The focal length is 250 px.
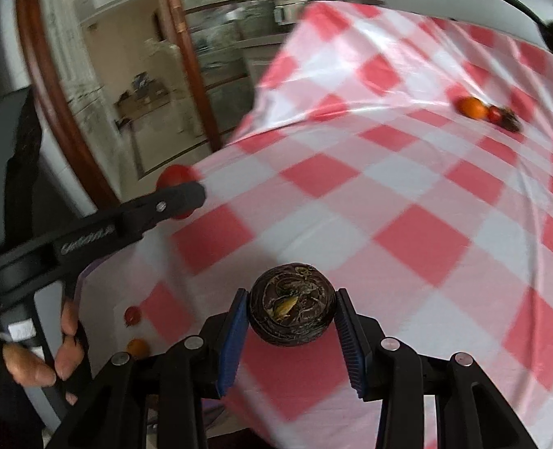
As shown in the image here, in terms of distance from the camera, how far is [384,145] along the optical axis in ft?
0.800

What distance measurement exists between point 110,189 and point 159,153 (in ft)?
3.585

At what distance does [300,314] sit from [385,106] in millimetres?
342

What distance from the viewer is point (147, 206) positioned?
4.53 inches

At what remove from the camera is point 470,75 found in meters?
0.303

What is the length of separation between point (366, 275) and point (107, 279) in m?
0.490

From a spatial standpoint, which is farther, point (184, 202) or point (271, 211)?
point (271, 211)

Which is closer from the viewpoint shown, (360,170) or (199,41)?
(360,170)

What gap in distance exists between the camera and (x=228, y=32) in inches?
44.62

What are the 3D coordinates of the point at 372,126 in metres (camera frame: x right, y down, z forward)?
(0.118, -0.124, 0.281)

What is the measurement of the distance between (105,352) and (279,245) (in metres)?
0.415

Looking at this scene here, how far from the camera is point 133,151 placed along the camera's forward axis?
8.274 ft

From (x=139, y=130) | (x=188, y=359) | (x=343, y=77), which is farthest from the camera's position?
(x=139, y=130)

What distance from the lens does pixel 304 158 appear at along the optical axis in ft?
0.817

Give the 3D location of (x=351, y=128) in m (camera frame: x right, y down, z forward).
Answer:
(0.091, -0.119, 0.284)

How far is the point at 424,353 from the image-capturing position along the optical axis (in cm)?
10.1

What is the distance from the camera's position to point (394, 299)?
0.418 feet

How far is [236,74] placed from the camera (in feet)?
4.258

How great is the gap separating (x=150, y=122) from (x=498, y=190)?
4038mm

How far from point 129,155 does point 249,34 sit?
201.1 centimetres

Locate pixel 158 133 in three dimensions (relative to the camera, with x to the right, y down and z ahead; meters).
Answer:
(-1.465, -1.132, 2.721)

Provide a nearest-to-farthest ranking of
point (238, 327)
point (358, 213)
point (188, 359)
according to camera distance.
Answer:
1. point (188, 359)
2. point (238, 327)
3. point (358, 213)

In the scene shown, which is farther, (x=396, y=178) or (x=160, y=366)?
(x=396, y=178)
